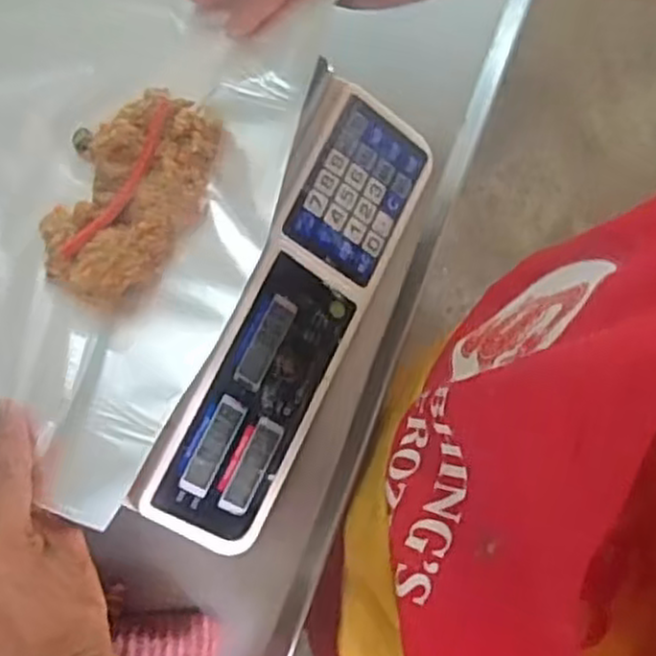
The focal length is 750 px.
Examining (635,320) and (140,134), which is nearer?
(635,320)

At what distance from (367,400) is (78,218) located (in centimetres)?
27.2

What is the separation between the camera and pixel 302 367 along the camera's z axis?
1.668 ft

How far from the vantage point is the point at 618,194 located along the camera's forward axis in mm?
1510

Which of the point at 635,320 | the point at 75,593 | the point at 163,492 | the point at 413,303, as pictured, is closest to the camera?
the point at 635,320

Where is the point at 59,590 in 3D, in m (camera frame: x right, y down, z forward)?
(-0.139, 0.134, 0.376)

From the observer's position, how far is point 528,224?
1.48 meters

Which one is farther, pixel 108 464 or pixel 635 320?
pixel 108 464

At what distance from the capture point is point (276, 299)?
1.616ft

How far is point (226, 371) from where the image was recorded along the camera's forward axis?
474 millimetres

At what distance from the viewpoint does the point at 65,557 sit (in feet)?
1.28

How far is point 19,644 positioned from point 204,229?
25.6cm

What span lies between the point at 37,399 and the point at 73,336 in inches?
1.69

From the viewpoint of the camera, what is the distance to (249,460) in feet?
1.62

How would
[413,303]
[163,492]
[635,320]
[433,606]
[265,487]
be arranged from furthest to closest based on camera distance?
[413,303] → [265,487] → [163,492] → [433,606] → [635,320]

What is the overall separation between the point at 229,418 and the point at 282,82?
0.21 meters

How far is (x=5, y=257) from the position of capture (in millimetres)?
454

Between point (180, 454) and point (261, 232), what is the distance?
14.6 centimetres

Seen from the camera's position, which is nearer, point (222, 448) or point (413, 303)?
point (222, 448)

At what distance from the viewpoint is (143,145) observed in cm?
46.1

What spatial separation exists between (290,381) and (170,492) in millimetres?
107

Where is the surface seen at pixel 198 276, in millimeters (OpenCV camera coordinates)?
(-83, -32, 461)

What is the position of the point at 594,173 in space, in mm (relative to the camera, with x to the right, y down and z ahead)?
(499, -298, 1489)
